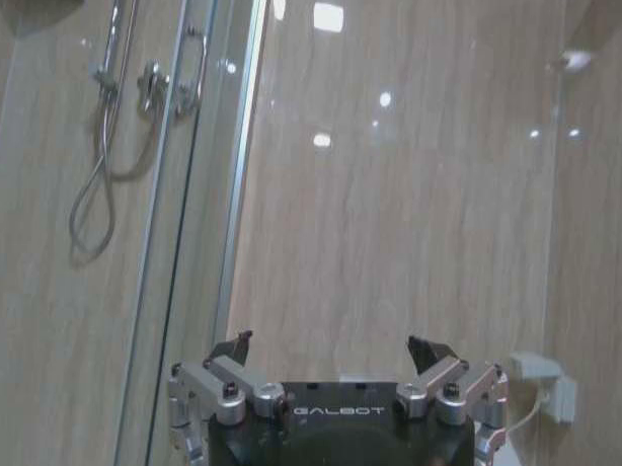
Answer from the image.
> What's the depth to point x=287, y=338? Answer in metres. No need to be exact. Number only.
1.00
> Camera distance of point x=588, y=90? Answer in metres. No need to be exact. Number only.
1.00
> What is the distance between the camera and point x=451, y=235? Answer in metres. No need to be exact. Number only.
1.07
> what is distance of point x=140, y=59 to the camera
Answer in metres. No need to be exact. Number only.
1.10
